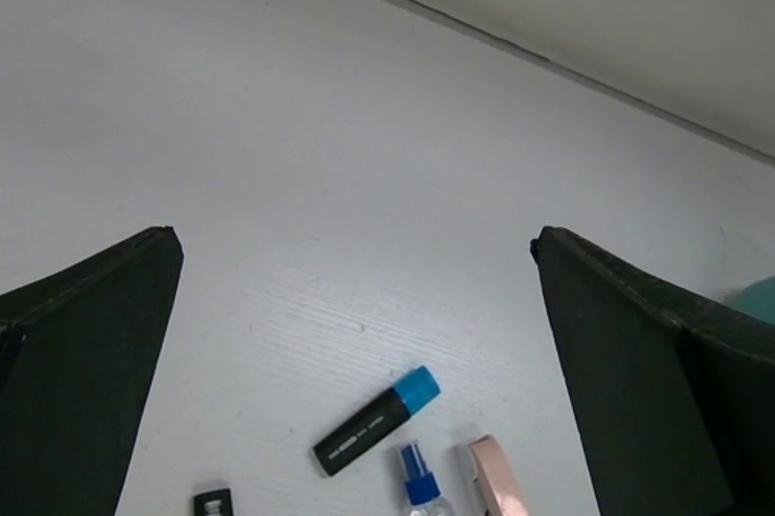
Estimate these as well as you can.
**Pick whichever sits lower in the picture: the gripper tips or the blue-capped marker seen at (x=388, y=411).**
In the picture, the blue-capped marker seen at (x=388, y=411) appears lower than the gripper tips.

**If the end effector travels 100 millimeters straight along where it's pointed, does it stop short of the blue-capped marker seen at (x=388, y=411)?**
nope

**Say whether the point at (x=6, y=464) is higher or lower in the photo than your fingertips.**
The point at (x=6, y=464) is lower in the photo.

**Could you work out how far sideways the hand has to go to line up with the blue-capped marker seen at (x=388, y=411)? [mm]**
It's 11 millimeters right.

